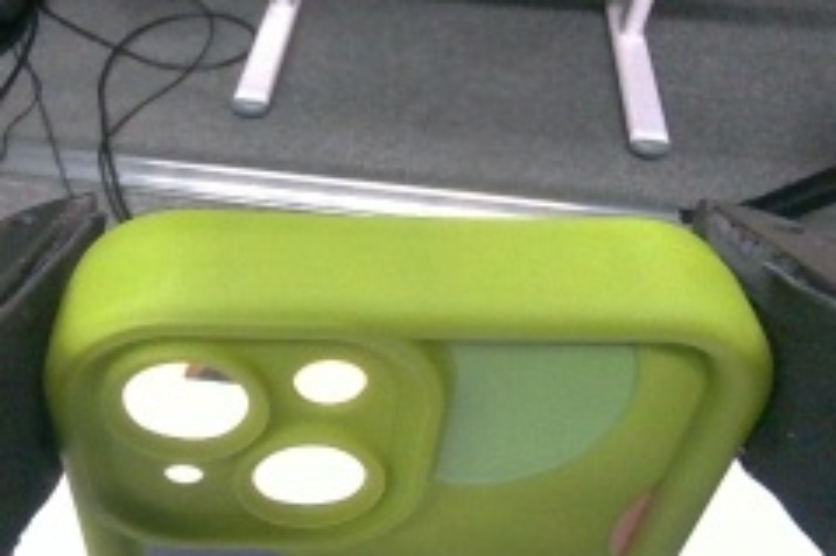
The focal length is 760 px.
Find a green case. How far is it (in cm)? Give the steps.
Position in the image: (404, 417)
Endpoints: (54, 417), (753, 417)
Apparent size = 753 - 54 = 699 px
Real size ≈ 7.1 cm
Distance from the camera = focal length · real size / apparent size = 760 · 7.1 / 699 = 7.7 cm
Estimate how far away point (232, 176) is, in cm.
135.5
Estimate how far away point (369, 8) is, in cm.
175.7
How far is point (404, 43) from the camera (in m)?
1.662
